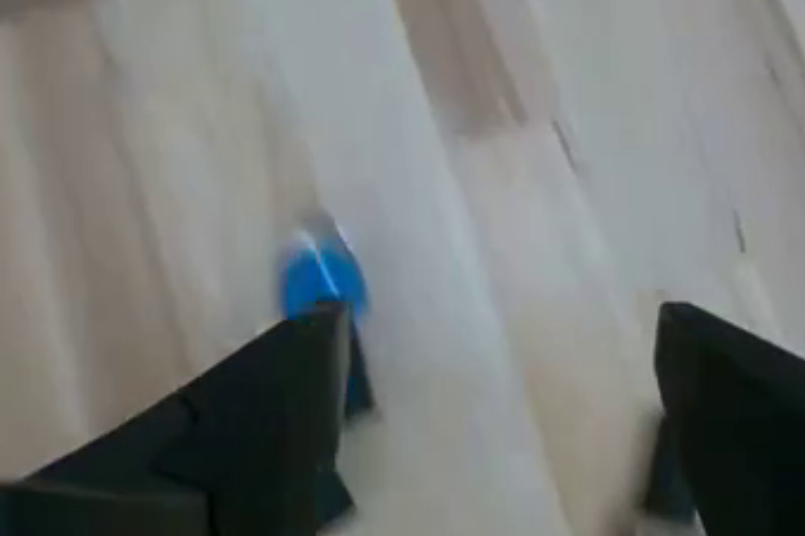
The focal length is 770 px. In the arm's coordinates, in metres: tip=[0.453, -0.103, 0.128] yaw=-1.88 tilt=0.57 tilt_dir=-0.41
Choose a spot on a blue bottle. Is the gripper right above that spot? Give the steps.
Blue bottle: at (321, 278)
Going straight down, the gripper lands at: (434, 347)
Offset right in the picture: about -0.036 m
Offset up in the picture: about 0.020 m
Picture right, in the arm's axes = (cos(yaw), sin(yaw)) = (cos(-1.88), sin(-1.88)) = (-0.304, -0.953)
Picture up, in the arm's axes = (-sin(yaw), cos(yaw)) = (0.953, -0.304)
Move = offset right * picture right + offset up * picture up = -0.036 * (-0.304, -0.953) + 0.020 * (0.953, -0.304) = (0.030, 0.028) m
New position = tip + move = (0.453, -0.103) + (0.030, 0.028) = (0.483, -0.075) m
Distance to move = sqrt(0.030^2 + 0.028^2) = 0.041 m
Lined up (within 0.02 m)? 0.041 >= 0.02, so no
